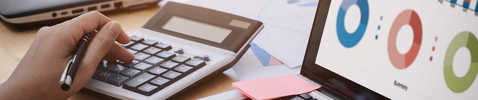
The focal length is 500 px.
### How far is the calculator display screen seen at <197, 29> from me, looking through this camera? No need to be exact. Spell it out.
sixty-four centimetres

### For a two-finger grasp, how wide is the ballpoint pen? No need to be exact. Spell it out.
one centimetre

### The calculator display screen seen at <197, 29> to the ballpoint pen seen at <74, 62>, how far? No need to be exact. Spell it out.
twenty centimetres

